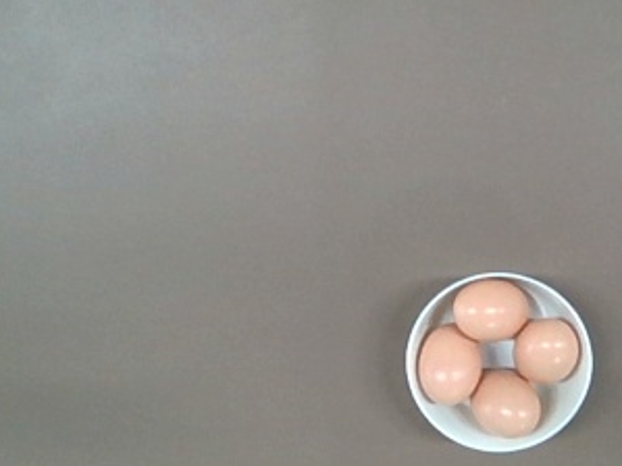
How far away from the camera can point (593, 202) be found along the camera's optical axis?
52.8 centimetres

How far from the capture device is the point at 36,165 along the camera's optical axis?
1.961ft

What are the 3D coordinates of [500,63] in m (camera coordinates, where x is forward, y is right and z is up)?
(0.528, 0.127, 0.114)

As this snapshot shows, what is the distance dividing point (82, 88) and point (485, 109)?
0.923 ft

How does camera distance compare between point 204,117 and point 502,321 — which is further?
point 204,117

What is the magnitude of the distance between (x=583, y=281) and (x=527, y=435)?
0.366 ft

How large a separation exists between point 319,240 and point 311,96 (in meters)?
0.10

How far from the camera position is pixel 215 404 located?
0.60 metres

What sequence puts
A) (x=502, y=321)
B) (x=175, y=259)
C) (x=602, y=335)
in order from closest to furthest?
(x=502, y=321)
(x=602, y=335)
(x=175, y=259)

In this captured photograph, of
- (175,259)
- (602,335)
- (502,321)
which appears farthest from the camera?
(175,259)

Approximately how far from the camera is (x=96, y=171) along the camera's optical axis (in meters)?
0.59

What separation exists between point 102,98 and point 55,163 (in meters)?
0.06

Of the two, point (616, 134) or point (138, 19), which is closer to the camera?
point (616, 134)

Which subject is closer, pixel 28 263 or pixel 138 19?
pixel 138 19

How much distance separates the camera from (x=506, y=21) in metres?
0.52

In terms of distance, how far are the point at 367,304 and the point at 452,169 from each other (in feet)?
0.37

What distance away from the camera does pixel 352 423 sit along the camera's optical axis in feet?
1.91

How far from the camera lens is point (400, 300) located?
562 mm

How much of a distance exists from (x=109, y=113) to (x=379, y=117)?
0.19 m

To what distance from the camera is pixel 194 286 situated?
58.8 centimetres

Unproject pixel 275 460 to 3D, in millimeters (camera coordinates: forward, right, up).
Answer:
(596, -24, -166)

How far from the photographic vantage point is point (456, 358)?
20.04 inches

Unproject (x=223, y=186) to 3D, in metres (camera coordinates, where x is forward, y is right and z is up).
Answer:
(0.574, -0.059, 0.033)
